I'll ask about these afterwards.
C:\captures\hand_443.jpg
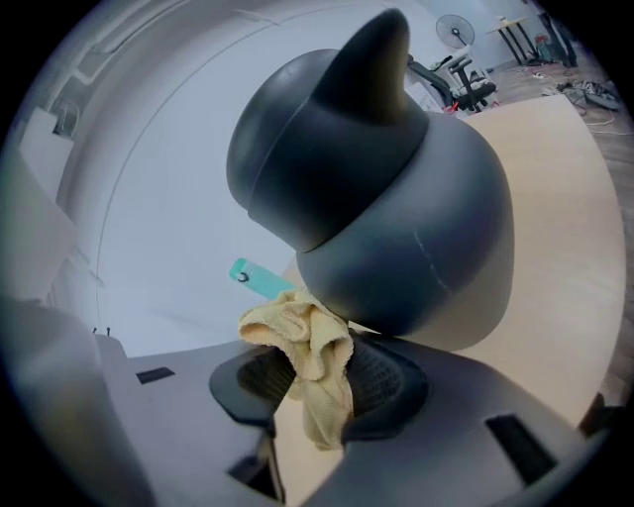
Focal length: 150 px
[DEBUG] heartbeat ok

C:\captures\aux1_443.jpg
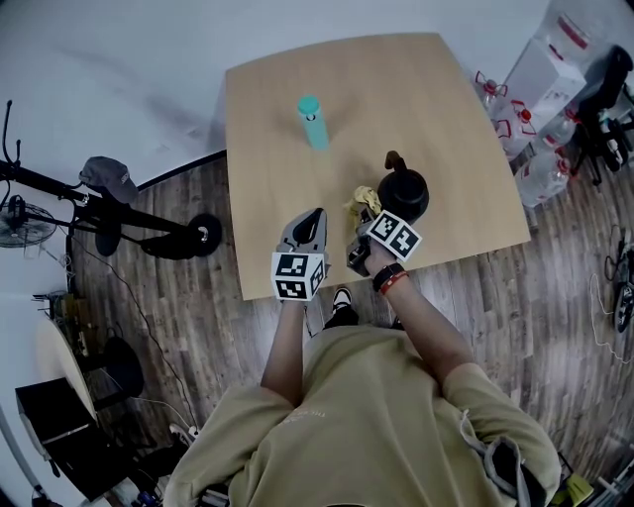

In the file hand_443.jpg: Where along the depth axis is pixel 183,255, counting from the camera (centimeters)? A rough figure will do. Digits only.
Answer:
79
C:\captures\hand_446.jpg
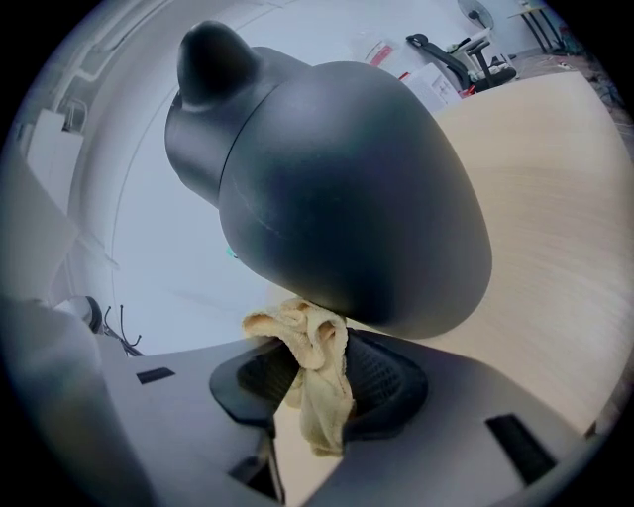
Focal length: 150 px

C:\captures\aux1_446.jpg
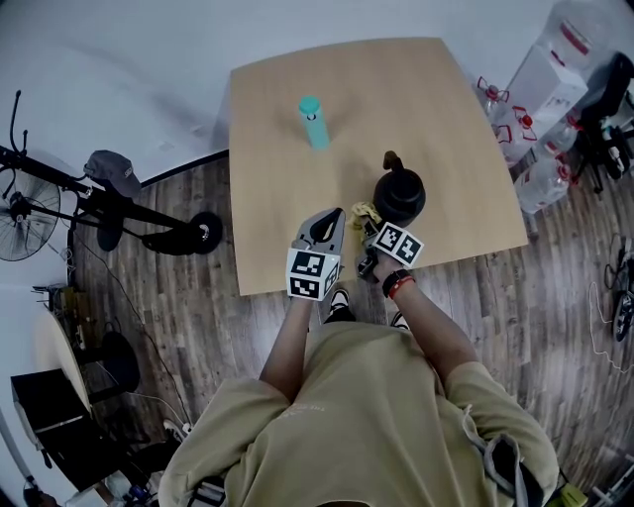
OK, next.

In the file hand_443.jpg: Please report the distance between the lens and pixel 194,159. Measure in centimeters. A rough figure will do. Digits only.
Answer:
69
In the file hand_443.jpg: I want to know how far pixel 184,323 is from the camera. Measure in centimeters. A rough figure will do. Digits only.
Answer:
87
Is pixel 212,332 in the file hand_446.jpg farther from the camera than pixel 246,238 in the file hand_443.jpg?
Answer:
yes
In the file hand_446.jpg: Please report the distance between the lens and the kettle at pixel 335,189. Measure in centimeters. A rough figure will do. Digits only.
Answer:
7
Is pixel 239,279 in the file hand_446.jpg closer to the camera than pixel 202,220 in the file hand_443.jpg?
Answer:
no
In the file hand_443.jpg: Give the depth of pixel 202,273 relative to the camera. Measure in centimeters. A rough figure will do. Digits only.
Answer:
85
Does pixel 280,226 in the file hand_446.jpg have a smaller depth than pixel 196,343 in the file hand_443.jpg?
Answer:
yes
